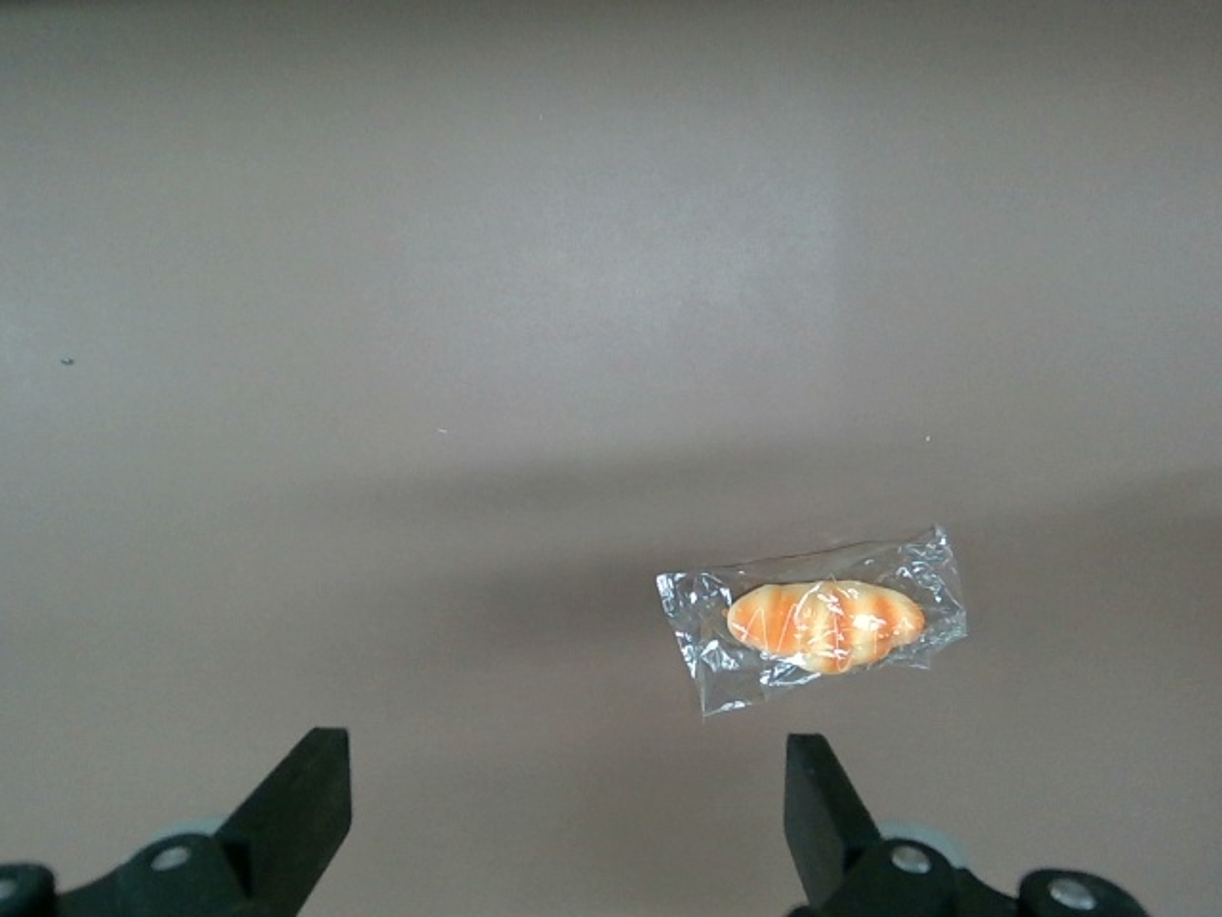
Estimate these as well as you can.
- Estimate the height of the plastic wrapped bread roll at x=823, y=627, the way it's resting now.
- Its top is 3.9 cm up.
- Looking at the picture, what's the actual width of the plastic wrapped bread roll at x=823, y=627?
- Best guess: 6.1 cm.
